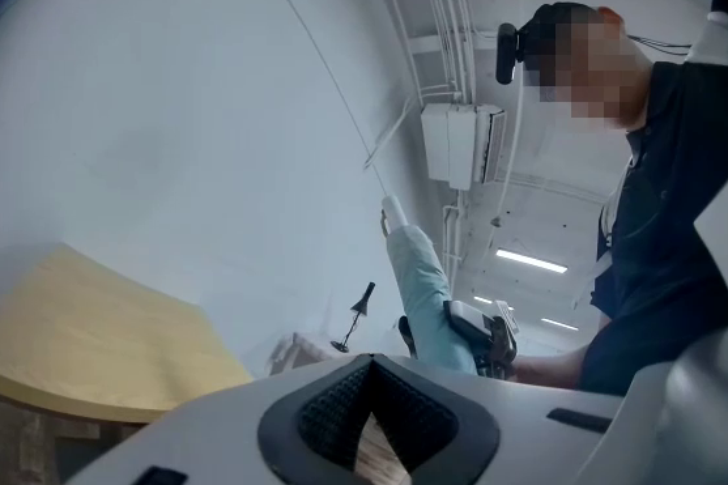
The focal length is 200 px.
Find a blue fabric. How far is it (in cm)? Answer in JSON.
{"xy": [422, 281], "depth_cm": 23.3}
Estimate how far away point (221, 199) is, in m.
0.676
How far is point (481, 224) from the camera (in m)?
3.841
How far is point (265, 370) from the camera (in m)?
1.051
